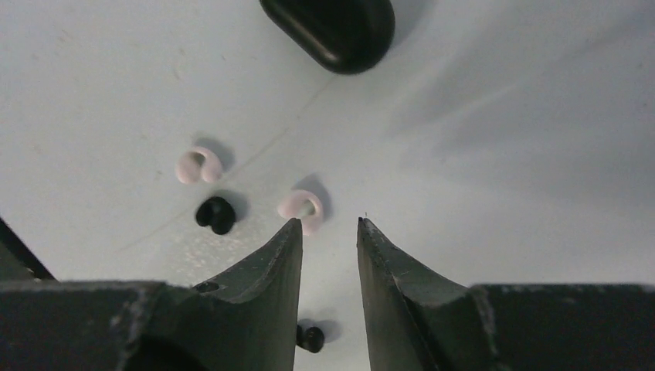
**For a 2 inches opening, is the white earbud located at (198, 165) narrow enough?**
Yes

